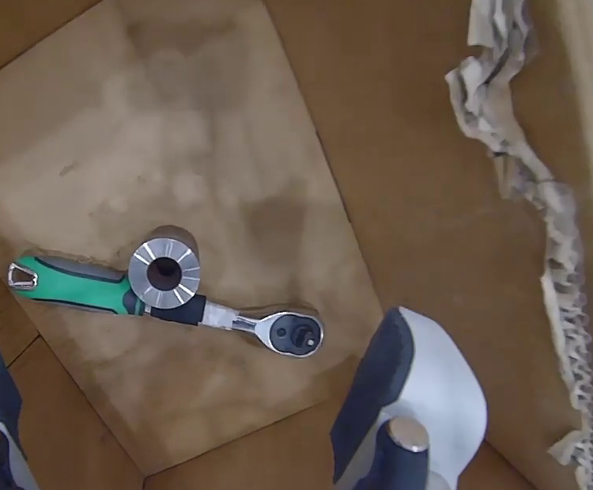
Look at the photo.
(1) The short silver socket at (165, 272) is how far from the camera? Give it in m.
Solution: 0.213 m
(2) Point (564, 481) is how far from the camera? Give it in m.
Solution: 0.164 m
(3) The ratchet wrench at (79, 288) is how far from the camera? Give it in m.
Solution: 0.207 m
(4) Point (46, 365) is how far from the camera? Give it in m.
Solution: 0.219 m
